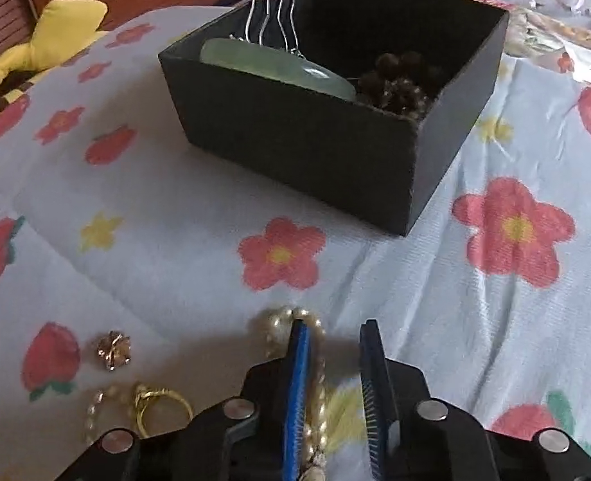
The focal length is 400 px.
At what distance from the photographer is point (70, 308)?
0.153 meters

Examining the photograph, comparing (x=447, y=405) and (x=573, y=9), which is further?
(x=573, y=9)

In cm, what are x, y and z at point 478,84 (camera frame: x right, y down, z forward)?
(7.9, -6.9, 15.0)

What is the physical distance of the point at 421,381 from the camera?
92 millimetres

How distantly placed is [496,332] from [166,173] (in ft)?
0.552

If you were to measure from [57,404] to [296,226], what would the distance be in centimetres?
12.4

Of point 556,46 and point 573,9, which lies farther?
point 573,9

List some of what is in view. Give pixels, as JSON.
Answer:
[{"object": "jade bangle", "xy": [272, 68]}, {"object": "pearl necklace", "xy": [314, 418]}]

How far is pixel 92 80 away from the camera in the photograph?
0.953 ft

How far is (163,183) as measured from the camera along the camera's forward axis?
0.628 ft

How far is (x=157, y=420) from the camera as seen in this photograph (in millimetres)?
120

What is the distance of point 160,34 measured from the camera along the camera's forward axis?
328 millimetres

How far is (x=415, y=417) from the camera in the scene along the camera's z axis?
0.076m

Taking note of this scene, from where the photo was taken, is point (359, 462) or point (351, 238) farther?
point (351, 238)

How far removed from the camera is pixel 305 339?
11.1cm

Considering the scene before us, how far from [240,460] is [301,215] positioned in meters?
0.111

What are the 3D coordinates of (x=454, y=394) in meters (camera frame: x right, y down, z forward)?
(0.050, 0.050, 0.112)

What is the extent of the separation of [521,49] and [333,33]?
0.803 m
